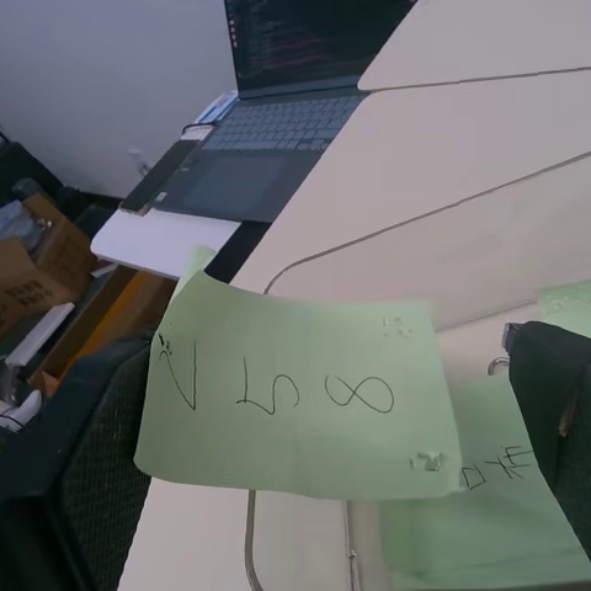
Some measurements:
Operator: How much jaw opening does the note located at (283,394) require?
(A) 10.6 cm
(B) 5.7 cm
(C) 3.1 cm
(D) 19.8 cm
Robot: B
